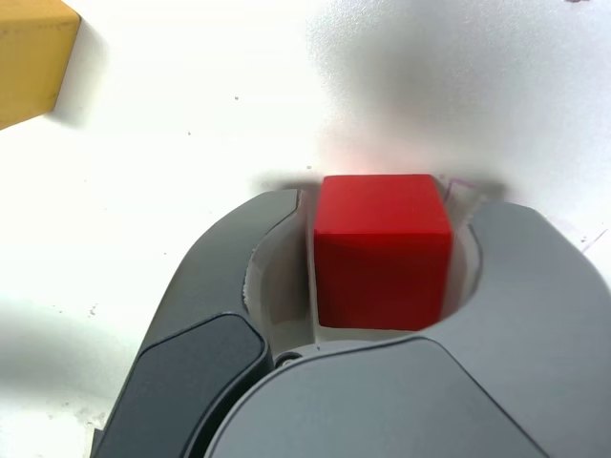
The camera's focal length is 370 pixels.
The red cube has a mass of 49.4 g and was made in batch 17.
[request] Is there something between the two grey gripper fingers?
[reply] Yes, there is
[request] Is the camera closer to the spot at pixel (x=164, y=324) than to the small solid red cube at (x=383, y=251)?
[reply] yes
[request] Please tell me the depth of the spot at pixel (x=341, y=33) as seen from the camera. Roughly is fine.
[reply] 4 inches
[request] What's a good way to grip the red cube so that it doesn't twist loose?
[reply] Squeeze two opposite flat sides evenly
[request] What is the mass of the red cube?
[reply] The red cube has a mass of 49.4 g.
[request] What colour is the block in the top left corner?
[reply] Yellow-orange
